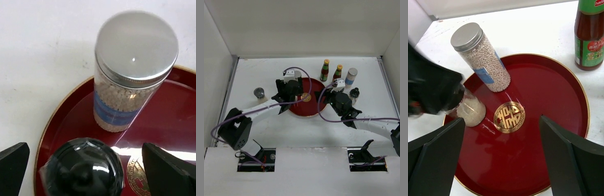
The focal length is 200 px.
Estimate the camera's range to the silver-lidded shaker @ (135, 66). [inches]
5.3
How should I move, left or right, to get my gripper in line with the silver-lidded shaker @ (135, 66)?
right
